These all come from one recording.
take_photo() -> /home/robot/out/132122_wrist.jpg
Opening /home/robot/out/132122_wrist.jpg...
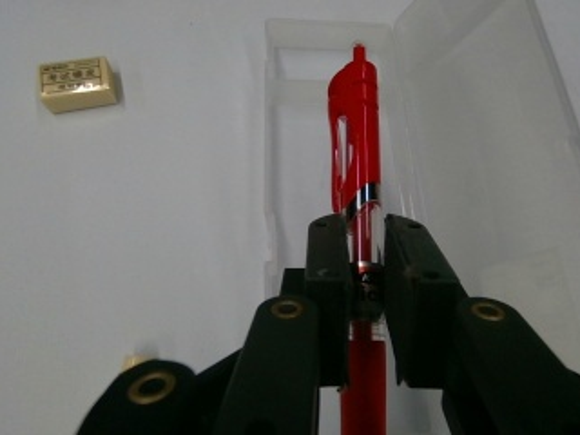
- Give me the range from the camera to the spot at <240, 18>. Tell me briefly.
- Looks like 0.243 meters.
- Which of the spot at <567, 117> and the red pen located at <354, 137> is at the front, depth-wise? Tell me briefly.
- Should be the red pen located at <354, 137>.
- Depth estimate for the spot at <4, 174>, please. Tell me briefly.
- Maybe 0.199 meters.
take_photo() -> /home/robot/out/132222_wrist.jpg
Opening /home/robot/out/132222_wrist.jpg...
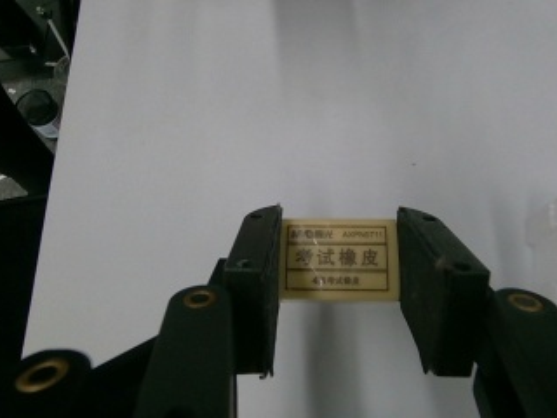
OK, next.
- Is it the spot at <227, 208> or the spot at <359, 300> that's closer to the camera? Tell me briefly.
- the spot at <359, 300>
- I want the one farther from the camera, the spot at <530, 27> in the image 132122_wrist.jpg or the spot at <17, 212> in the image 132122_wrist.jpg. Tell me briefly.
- Looks like the spot at <17, 212> in the image 132122_wrist.jpg.
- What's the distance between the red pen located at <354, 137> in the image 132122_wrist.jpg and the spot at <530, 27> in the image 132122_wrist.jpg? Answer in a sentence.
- They're about 0.098 meters apart.
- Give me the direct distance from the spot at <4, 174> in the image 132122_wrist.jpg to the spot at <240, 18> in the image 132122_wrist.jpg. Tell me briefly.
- Around 0.153 meters.
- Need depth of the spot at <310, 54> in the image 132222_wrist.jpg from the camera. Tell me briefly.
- 0.184 meters from the camera.
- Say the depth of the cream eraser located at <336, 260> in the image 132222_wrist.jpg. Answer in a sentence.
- I'd estimate 0.086 meters.
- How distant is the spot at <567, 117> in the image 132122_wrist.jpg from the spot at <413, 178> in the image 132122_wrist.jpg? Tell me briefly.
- roughly 0.089 meters
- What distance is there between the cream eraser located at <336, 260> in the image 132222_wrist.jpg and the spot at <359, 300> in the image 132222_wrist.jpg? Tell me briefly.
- Just about 0.010 meters.
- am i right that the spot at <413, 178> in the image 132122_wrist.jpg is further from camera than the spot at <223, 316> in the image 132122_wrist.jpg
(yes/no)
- Yes
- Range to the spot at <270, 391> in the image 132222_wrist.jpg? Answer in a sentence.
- The depth is 0.134 meters.
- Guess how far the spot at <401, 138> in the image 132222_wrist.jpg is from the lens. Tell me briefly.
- Somewhere near 0.162 meters.
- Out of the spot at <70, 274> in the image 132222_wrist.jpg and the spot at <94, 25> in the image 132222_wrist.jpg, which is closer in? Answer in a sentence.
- Pretty sure it's the spot at <70, 274> in the image 132222_wrist.jpg.
